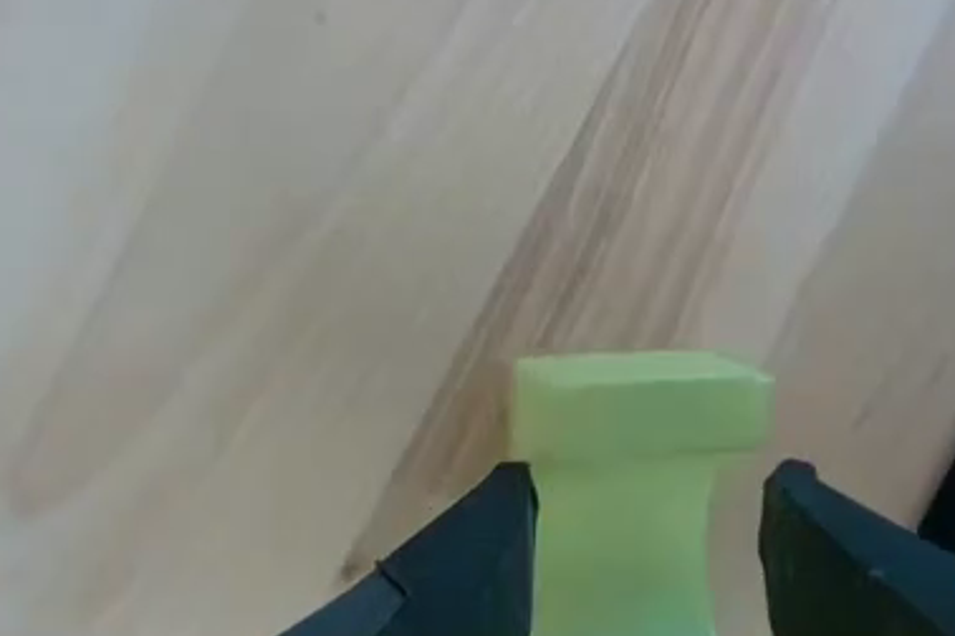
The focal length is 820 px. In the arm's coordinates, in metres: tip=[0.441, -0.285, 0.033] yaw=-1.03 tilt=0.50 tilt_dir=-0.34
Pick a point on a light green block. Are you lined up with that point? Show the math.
Light green block: at (630, 559)
Where the gripper would land: (623, 504)
Gap right in the picture ~ 0.002 m
Gap up in the picture ~ -0.008 m
Picture right, in the arm's axes = (cos(yaw), sin(yaw)) = (cos(-1.03), sin(-1.03)) = (0.515, -0.857)
Picture up, in the arm's axes = (-sin(yaw), cos(yaw)) = (0.857, 0.515)
Move = gap right * picture right + gap up * picture up = 0.002 * (0.515, -0.857) + (-0.008) * (0.857, 0.515) = (-0.006, -0.006) m
Goal = tip + move = (0.441, -0.285) + (-0.006, -0.006) = (0.435, -0.291) m
Distance to move = sqrt((-0.006)**2 + (-0.006)**2) = 0.008 m
Lined up (within 0.02 m)? 0.008 < 0.02, so yes
